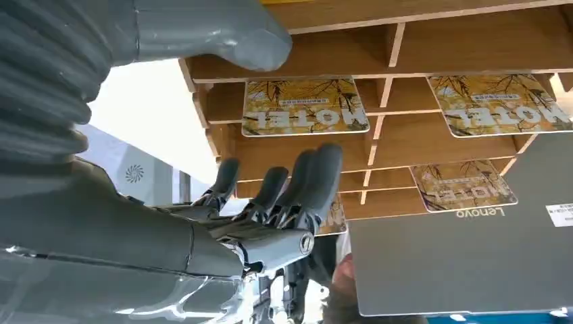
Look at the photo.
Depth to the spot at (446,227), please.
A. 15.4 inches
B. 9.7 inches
A
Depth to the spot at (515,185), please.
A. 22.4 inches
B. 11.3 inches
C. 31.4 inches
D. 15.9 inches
D
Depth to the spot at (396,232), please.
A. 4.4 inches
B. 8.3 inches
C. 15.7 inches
C
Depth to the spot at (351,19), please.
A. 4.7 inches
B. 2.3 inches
A
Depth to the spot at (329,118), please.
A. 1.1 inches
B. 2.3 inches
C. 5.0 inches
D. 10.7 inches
C
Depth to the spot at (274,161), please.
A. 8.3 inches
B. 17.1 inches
A
